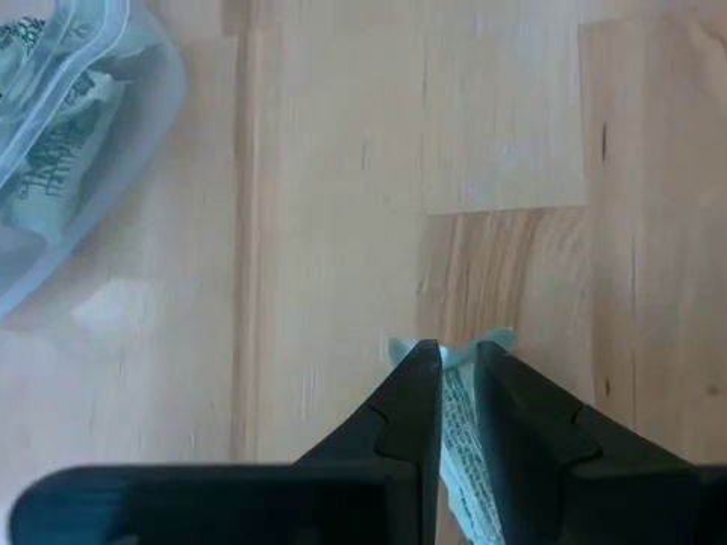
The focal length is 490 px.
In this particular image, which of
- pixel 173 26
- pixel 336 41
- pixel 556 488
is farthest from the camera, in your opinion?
pixel 173 26

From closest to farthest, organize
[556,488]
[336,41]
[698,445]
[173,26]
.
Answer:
[556,488] < [698,445] < [336,41] < [173,26]

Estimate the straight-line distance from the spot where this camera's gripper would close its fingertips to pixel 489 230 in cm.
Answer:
3.7

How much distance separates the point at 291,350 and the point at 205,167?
0.07 m

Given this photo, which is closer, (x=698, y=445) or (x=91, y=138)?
(x=698, y=445)

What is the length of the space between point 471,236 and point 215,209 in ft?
0.26

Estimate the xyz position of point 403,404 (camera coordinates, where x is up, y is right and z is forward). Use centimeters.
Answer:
(-2.0, 0.6, 7.3)

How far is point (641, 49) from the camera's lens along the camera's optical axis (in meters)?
0.12

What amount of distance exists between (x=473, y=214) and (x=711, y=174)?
0.185ft

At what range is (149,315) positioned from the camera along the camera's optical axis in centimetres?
16.1

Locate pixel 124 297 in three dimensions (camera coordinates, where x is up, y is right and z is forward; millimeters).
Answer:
(-8, -76, 165)

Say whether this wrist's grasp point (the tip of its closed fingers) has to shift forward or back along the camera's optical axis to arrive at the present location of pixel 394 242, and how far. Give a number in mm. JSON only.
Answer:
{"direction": "forward", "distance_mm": 26}

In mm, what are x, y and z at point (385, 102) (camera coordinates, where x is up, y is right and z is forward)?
(48, 7, 140)

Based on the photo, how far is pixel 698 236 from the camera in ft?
0.35

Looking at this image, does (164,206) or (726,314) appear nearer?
(726,314)

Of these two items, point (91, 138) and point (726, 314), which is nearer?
point (726, 314)

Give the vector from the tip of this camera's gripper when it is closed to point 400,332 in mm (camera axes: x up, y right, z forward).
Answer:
(4, -11, 22)

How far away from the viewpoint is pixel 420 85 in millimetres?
136

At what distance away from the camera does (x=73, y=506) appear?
0.122 ft

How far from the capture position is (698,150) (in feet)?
0.35

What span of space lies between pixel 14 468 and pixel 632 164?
21.1 cm

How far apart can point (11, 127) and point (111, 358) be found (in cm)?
7.5

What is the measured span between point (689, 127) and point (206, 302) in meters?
0.14

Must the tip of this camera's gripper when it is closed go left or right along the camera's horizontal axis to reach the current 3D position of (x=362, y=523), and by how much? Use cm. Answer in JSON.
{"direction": "left", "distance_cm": 2.1}

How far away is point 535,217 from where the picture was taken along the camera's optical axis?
12.0 cm

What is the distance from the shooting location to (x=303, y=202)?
14.6cm

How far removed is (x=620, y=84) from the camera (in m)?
0.12
